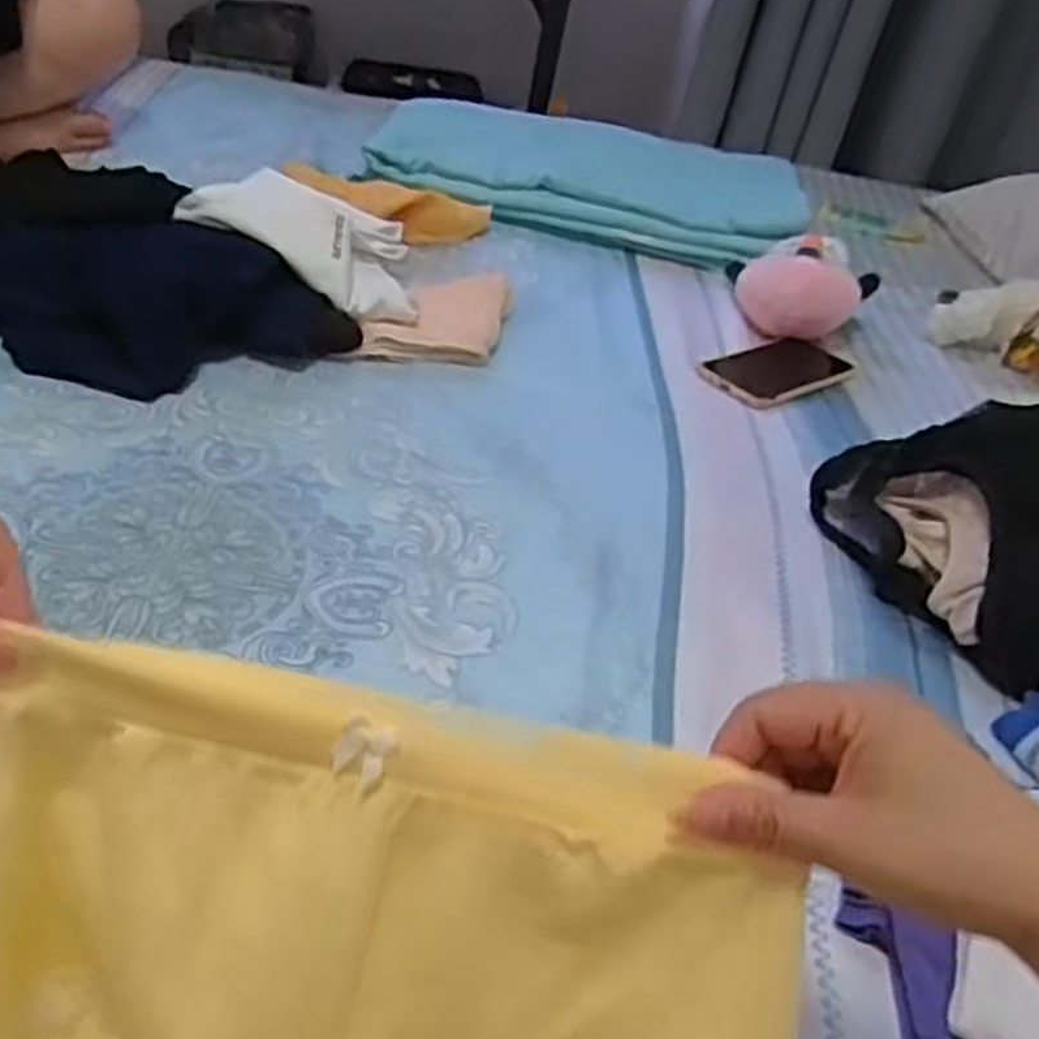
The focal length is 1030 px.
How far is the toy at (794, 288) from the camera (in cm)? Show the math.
Opposite edges: (733, 287), (879, 287)
Real span ≈ 14.2 cm
Span in the image = 879 − 733 = 146 px
Distance from the camera = focal length × real span ÷ span in the image = 1030 × 14.2 ÷ 146 = 100.2 cm
